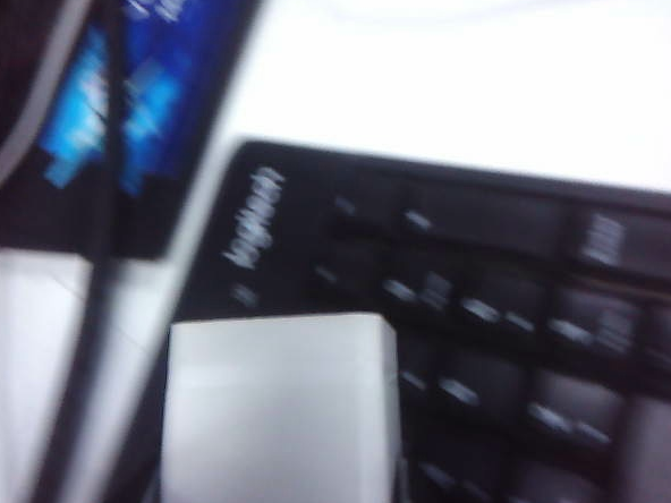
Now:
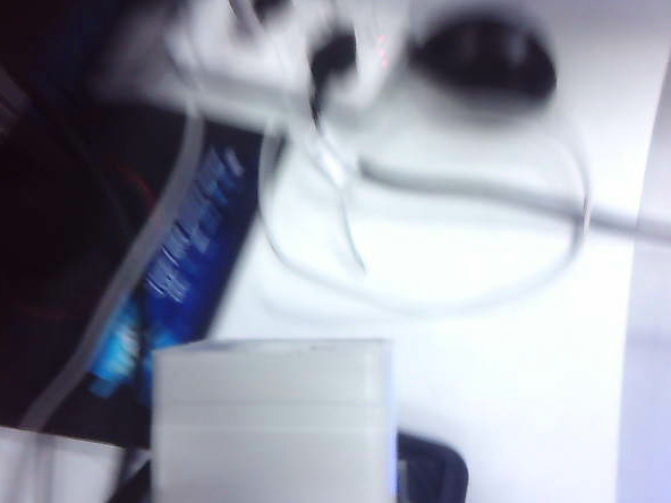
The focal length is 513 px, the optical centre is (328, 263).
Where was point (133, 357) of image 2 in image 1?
[104, 119]
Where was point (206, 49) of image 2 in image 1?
out of view
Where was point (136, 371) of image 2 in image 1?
[110, 140]
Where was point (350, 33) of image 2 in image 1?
out of view
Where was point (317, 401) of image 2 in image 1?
moved
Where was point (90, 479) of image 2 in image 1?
[50, 312]
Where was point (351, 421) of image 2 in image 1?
moved
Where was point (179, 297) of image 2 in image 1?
[172, 12]
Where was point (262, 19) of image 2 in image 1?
out of view
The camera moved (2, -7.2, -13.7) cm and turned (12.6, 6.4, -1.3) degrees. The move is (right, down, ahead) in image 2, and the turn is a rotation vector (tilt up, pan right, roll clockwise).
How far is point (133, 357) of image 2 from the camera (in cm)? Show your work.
Same point in image 1: (104, 119)
Lens distortion: small
Without the rotation = (104, 119) rotated by (-12.6, -6.4, 1.3) degrees = (44, 225)
Parallax in y = 225 - 357 = -132 px
Pixels from centre = 225 - 263 = -38 px
Depth = (focal length * move down - pixels from centre * move ahead) / parallax = (513 * (-7.2) - (-38) * (-13.7)) / (-132) = (-3693.6 - 520.6) / (-132) = -4214.2 / (-132) = 31.9 cm
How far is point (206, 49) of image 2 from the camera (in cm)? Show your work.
Same point in image 1: out of view, so can't triangulate
Estimated depth ≈ 41.7 cm
